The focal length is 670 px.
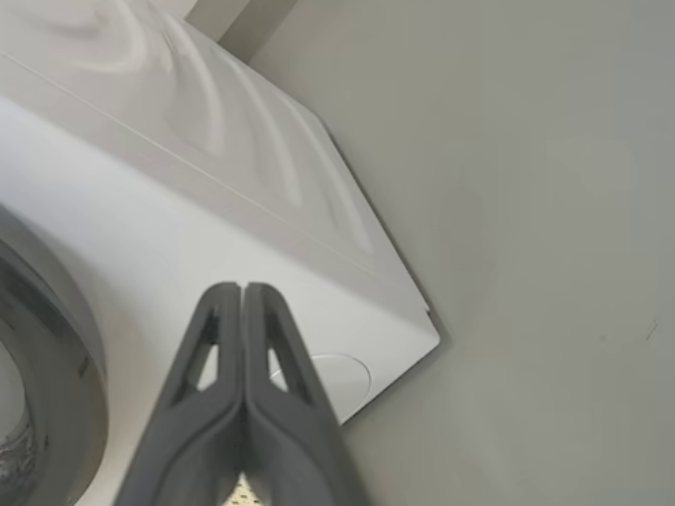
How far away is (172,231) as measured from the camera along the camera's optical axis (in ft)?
1.406

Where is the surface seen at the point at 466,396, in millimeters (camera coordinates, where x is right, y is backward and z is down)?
(100, -567, 113)

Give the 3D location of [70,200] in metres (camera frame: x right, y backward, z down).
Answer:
(-0.165, -0.392, -0.032)

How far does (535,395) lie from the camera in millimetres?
526

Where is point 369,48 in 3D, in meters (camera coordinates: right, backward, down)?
(0.042, -0.860, -0.266)

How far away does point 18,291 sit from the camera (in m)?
0.371

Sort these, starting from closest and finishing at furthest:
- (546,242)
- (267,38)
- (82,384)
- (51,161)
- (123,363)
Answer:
(51,161) → (82,384) → (123,363) → (546,242) → (267,38)

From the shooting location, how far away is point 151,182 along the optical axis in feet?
1.320

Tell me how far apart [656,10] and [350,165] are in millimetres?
343

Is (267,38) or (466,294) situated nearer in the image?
(466,294)

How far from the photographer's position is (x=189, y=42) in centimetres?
65.6

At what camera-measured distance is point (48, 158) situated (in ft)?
1.212

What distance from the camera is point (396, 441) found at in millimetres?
595

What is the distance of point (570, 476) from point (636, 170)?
228mm

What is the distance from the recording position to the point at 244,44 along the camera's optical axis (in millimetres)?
1063

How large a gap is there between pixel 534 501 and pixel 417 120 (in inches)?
15.80

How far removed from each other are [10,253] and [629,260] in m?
0.424

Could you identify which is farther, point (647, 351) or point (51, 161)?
point (647, 351)

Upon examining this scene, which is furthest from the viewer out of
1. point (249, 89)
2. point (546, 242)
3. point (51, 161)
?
point (249, 89)

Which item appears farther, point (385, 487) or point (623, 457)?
point (385, 487)

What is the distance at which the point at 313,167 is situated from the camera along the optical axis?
0.660 m

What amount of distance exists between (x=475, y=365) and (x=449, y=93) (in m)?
0.298

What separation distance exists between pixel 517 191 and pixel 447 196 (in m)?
0.078
